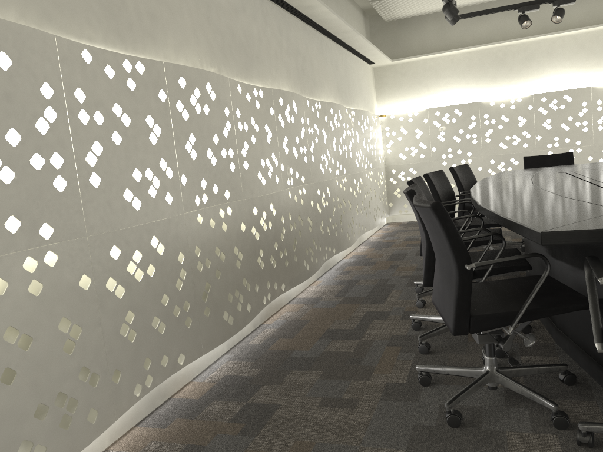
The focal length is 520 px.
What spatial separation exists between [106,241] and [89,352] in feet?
1.23

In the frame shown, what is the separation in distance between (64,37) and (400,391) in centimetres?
174

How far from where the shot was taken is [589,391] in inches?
73.9

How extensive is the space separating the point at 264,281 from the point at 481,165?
4.19m

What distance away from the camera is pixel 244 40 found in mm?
3119

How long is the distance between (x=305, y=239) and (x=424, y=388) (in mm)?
1835

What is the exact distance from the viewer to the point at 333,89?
4879 millimetres

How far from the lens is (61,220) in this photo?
1.65 m

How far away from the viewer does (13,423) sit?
1.43 m

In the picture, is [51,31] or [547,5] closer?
[51,31]

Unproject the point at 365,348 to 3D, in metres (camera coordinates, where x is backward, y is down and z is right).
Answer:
(-2.52, 0.59, 0.31)

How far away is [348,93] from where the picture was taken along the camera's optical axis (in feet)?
17.8

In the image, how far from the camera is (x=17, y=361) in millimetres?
1461

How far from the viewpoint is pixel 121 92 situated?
196cm

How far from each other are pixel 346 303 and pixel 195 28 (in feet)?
6.04

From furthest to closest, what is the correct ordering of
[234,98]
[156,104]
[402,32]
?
1. [402,32]
2. [234,98]
3. [156,104]

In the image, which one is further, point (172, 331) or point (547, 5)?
point (547, 5)

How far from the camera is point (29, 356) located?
150cm

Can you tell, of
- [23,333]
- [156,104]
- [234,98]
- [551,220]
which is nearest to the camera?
[23,333]

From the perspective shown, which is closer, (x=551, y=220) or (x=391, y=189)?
(x=551, y=220)

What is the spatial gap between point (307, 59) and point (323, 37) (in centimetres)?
61

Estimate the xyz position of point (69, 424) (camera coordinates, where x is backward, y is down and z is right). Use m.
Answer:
(-1.61, 0.61, -0.71)

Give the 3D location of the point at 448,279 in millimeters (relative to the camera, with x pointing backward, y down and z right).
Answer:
(-1767, 182, 497)
